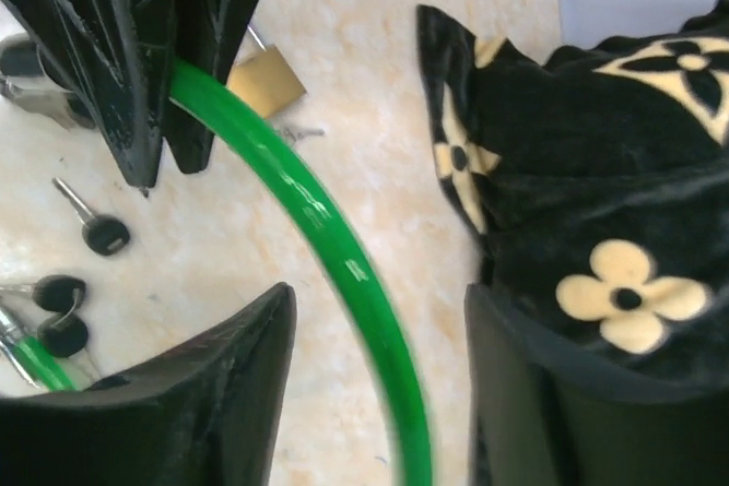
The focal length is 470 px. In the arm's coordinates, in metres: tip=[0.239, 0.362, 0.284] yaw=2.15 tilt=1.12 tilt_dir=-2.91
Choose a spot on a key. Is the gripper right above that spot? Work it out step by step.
Key: pixel (107, 235)
Going straight down, the gripper lands at: (184, 292)
Error right in the picture ≈ -0.056 m
Error up in the picture ≈ 0.040 m
Picture right, in the arm's axes = (cos(yaw), sin(yaw)) = (cos(2.15), sin(2.15)) = (-0.547, 0.837)
Picture up, in the arm's axes = (-sin(yaw), cos(yaw)) = (-0.837, -0.547)
Move = error right * picture right + error up * picture up = -0.056 * (-0.547, 0.837) + 0.040 * (-0.837, -0.547) = (-0.003, -0.069) m
Target = tip + move = (0.239, 0.362) + (-0.003, -0.069) = (0.236, 0.293) m
Length of the move = sqrt((-0.003)^2 + (-0.069)^2) = 0.069 m
Lined up (within 0.02 m)? 0.069 >= 0.02, so no
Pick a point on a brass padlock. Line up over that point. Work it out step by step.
Brass padlock: pixel (265, 84)
Going straight down, the gripper lands at: (184, 292)
Error right in the picture ≈ 0.047 m
Error up in the picture ≈ 0.175 m
Picture right, in the arm's axes = (cos(yaw), sin(yaw)) = (cos(2.15), sin(2.15)) = (-0.547, 0.837)
Picture up, in the arm's axes = (-sin(yaw), cos(yaw)) = (-0.837, -0.547)
Move = error right * picture right + error up * picture up = 0.047 * (-0.547, 0.837) + 0.175 * (-0.837, -0.547) = (-0.172, -0.056) m
Target = tip + move = (0.239, 0.362) + (-0.172, -0.056) = (0.067, 0.306) m
Length of the move = sqrt((-0.172)^2 + (-0.056)^2) = 0.181 m
Lined up already (within 0.02 m)? 0.181 >= 0.02, so no
